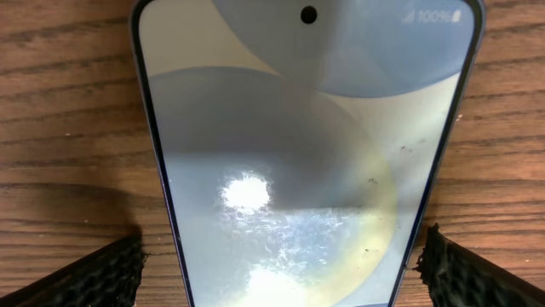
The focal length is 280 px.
What is the depth value of the phone located at (281, 170) (meters)? Number only. -> 0.075
how much do i slide the jaws over and up or down so they're lined up on the phone located at (281, 170)
Report lengths in meters. -> right 0.003, then up 0.035
